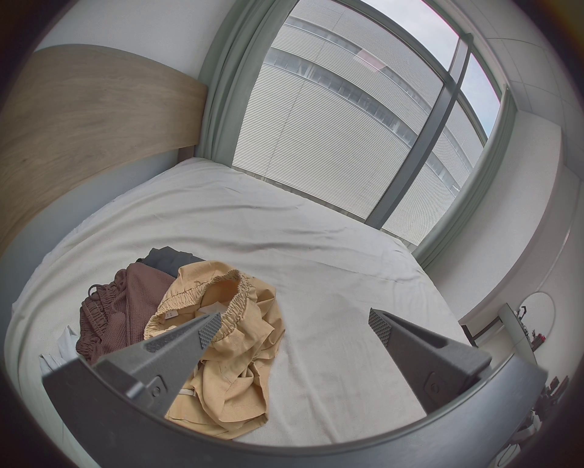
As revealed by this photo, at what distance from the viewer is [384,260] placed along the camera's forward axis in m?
0.85

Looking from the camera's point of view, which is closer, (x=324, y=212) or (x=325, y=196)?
(x=324, y=212)

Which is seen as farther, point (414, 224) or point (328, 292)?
point (414, 224)

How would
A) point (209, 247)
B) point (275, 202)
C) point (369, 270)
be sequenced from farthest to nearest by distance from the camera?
point (275, 202) > point (369, 270) > point (209, 247)

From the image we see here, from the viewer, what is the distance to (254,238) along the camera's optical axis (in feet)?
1.71

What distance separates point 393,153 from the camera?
3.677 feet

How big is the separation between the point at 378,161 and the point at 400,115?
44.8 cm

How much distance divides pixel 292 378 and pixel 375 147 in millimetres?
1479

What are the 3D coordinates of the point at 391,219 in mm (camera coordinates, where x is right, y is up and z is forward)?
(966, 139, 1365)

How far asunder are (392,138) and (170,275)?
5.249ft

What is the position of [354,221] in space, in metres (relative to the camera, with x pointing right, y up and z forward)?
(0.496, 0.095, 1.201)

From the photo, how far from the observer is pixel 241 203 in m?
0.67

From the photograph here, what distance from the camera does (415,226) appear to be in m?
1.43

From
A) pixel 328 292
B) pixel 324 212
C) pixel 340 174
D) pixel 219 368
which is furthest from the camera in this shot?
pixel 340 174

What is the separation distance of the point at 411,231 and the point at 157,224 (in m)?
2.01

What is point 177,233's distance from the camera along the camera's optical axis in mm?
388

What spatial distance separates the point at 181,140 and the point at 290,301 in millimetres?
965

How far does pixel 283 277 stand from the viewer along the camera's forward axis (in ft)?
1.47

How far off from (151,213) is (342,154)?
4.097ft

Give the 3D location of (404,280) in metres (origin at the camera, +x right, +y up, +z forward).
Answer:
(0.645, -0.268, 0.763)

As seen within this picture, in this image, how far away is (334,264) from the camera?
608 mm

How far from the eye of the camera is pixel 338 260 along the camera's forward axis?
64.1cm

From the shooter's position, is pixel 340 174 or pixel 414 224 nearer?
pixel 340 174
